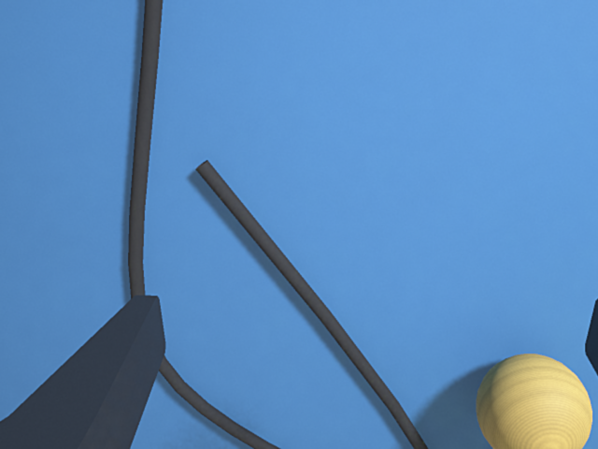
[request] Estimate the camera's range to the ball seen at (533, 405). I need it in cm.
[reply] 21.0
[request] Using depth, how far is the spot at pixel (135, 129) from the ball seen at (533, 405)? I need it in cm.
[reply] 17.3
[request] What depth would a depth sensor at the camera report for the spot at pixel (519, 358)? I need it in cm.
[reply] 22.7
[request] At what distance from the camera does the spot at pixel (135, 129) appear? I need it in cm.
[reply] 21.5
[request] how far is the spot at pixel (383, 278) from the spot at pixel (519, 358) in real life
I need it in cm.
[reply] 6.0
